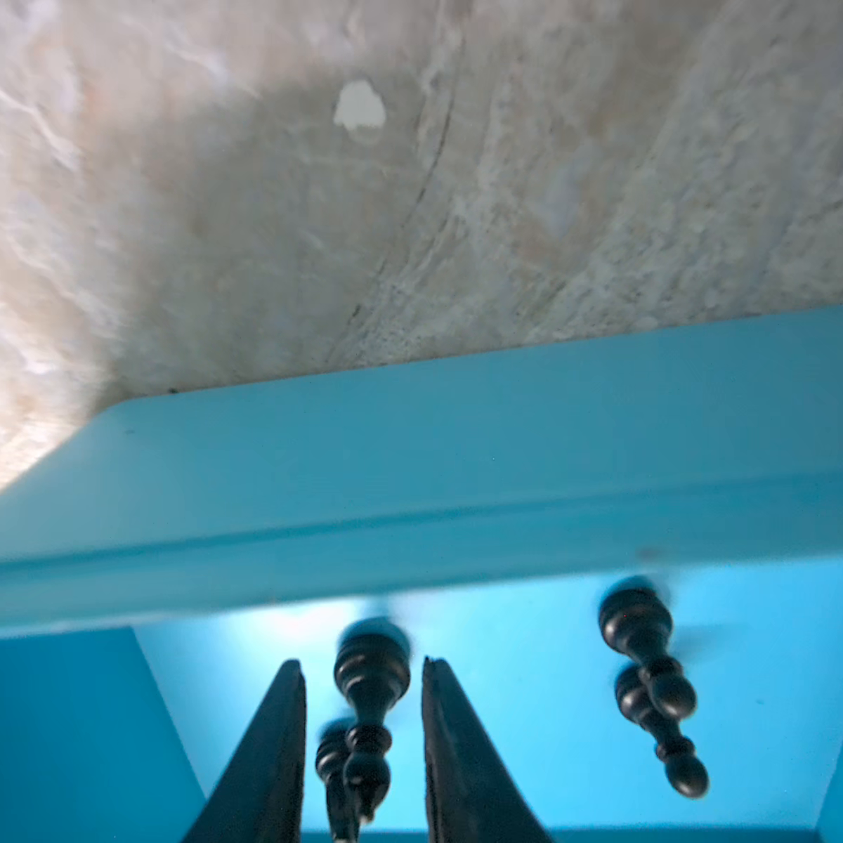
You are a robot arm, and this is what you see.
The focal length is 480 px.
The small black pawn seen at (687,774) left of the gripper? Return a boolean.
false
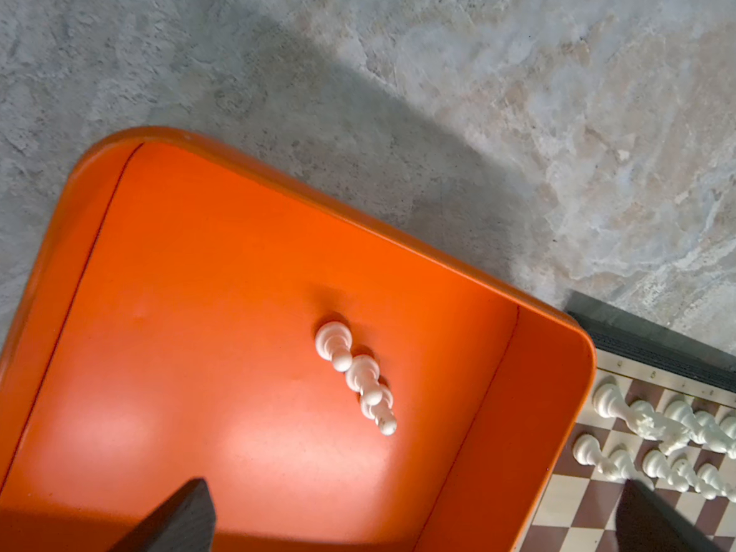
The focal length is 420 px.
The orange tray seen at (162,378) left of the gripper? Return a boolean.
true
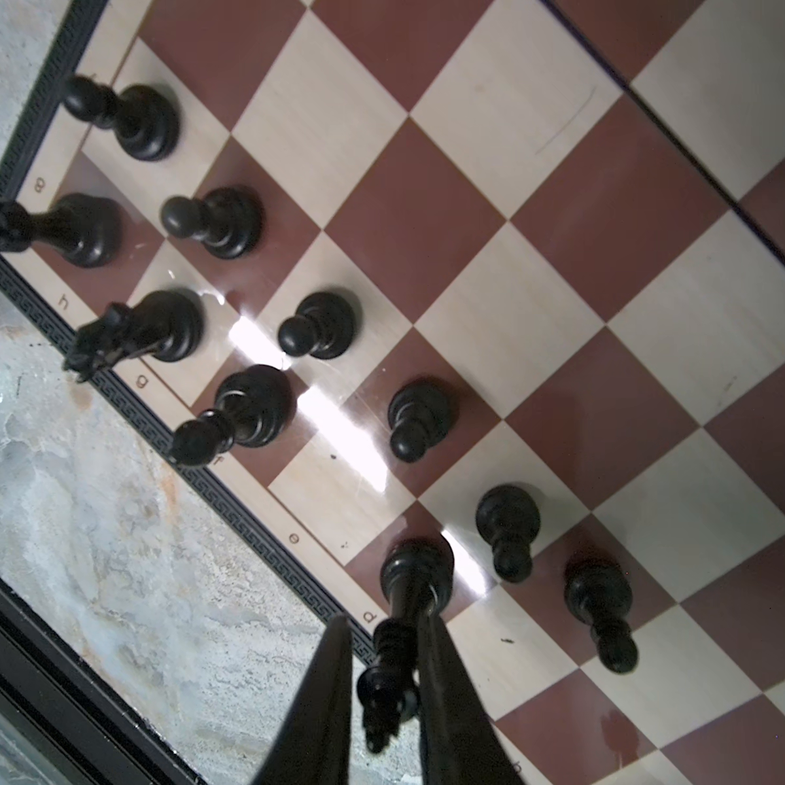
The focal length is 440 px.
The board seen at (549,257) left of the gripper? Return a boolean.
false
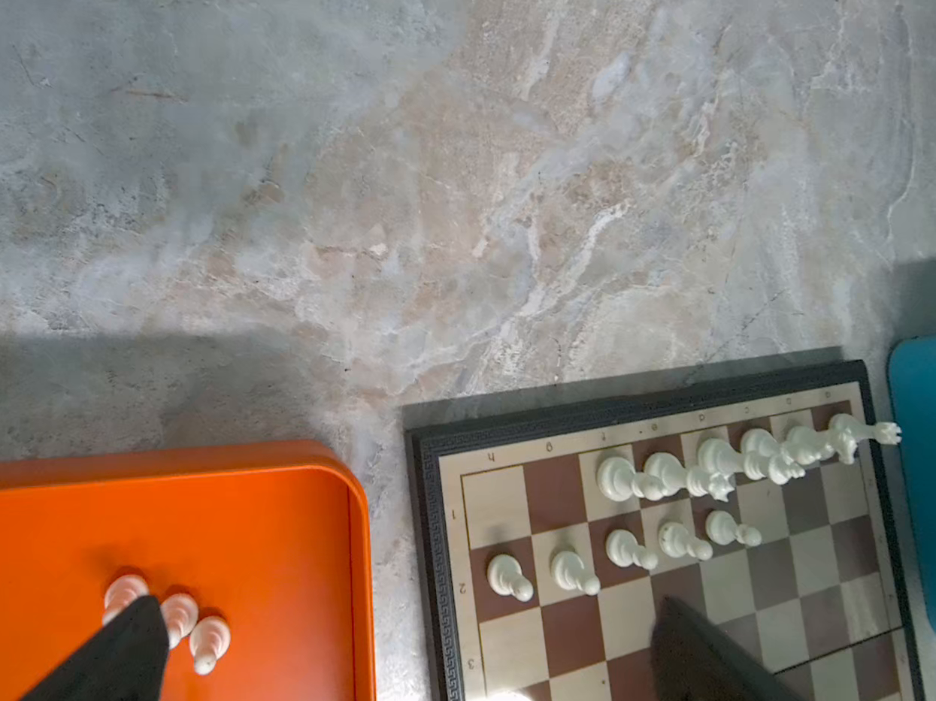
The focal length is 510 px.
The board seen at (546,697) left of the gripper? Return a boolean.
false
